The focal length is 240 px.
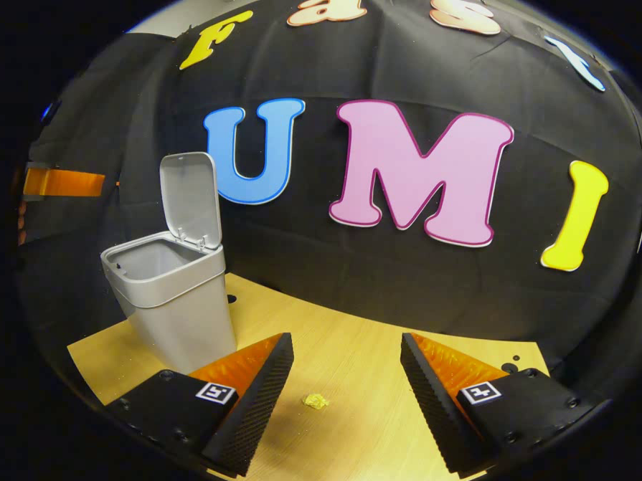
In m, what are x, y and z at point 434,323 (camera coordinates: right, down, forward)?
(0.323, 0.275, 0.563)

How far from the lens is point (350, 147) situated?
0.467 metres

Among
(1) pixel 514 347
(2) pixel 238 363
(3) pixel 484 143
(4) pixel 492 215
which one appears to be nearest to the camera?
(2) pixel 238 363

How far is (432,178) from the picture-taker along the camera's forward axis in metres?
0.420

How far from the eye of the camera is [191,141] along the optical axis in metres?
0.599

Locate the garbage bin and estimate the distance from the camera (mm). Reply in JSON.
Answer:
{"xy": [183, 310], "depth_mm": 329}

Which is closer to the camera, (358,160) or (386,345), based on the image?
(358,160)

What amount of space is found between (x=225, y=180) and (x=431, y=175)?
546 millimetres

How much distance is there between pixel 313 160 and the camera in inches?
20.37

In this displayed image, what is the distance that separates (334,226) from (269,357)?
18.37 inches

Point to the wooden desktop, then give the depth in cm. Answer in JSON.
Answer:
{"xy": [352, 378], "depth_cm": 42.3}

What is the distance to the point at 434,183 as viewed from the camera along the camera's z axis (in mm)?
423

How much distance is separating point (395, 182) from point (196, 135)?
0.629 meters

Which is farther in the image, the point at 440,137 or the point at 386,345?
the point at 386,345

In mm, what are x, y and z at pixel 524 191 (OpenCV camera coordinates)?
(442, -124, 342)

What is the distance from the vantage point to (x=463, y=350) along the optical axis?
483mm

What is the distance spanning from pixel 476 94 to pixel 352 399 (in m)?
0.794

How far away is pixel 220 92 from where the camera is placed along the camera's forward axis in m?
0.499

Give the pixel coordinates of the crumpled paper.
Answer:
[314, 401]

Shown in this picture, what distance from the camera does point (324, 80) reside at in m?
0.428
